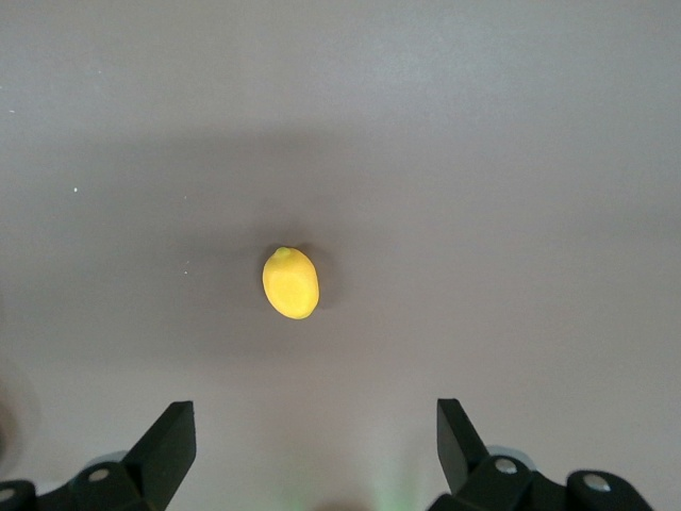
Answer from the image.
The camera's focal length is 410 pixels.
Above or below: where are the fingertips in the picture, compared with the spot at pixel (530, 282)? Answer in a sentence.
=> The fingertips appear below the spot at pixel (530, 282) in the picture.
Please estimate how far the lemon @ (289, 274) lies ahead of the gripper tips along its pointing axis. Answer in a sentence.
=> The lemon @ (289, 274) lies ahead of the gripper tips, along the gripper axis, by 306 mm.
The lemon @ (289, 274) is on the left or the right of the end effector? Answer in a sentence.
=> With respect to the fingers, the lemon @ (289, 274) is located on the left.
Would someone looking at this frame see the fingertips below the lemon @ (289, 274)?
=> Yes.
